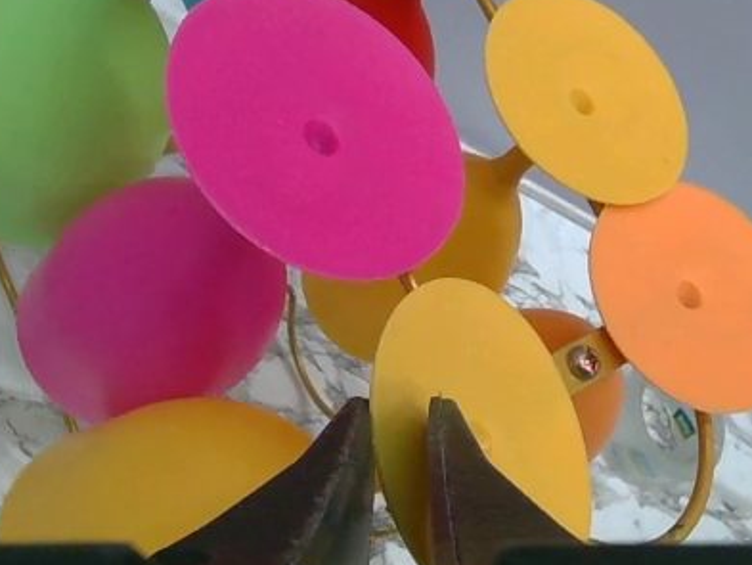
Quick check: width of the thin pink disc at 312,129? -> 2.9 inches
Which lies at the greater depth: the tape roll or the thin pink disc at 312,129? -> the tape roll
